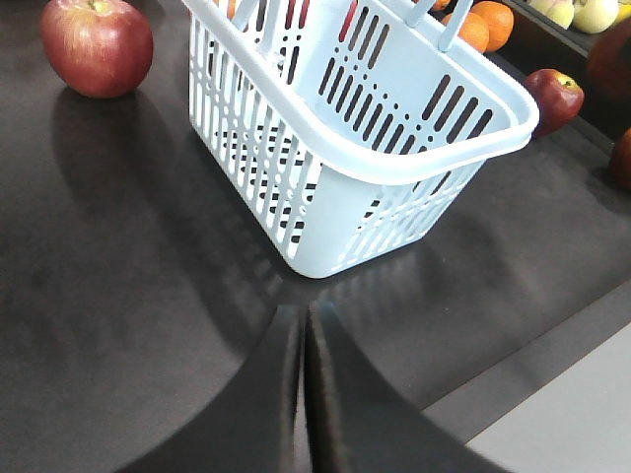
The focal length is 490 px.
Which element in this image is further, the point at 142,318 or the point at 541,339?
the point at 541,339

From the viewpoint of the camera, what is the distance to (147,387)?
11.85 inches

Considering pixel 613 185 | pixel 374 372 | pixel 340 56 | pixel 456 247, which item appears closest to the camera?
pixel 374 372

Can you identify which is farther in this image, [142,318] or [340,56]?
[340,56]

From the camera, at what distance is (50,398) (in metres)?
0.284

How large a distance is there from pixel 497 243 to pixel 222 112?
0.955 ft

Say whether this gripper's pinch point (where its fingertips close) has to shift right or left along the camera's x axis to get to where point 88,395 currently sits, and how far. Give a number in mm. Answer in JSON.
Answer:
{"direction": "left", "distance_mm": 125}

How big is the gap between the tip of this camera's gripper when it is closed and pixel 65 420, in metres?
0.221

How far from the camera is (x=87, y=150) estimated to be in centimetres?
42.2

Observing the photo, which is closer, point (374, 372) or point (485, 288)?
point (374, 372)

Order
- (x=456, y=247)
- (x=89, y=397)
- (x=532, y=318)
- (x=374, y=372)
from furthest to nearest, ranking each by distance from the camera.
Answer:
(x=456, y=247), (x=532, y=318), (x=89, y=397), (x=374, y=372)

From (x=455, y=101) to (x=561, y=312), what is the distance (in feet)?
0.985

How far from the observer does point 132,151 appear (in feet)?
1.427

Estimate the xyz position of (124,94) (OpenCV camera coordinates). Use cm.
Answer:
(-17.5, -12.5, 48.5)

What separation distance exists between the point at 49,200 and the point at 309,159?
0.691ft

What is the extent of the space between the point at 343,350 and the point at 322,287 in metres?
0.298

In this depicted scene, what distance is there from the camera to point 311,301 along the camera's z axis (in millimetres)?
376

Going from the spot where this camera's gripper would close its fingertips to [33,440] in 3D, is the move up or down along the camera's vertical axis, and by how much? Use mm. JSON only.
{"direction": "down", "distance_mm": 89}

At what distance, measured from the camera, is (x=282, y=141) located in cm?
32.5

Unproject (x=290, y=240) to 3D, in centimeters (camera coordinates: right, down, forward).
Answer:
(-0.9, 1.6, 37.1)

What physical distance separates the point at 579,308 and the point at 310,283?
0.253m

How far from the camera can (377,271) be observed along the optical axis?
41.5 centimetres

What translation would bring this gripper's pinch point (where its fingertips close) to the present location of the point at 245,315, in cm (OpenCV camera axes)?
(-4.1, 3.9, 23.2)

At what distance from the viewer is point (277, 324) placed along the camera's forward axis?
0.102 meters

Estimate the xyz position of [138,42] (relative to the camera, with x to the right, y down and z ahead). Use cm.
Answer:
(-14.6, -15.9, 44.1)

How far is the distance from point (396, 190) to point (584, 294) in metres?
0.258

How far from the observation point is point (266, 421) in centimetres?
6.9
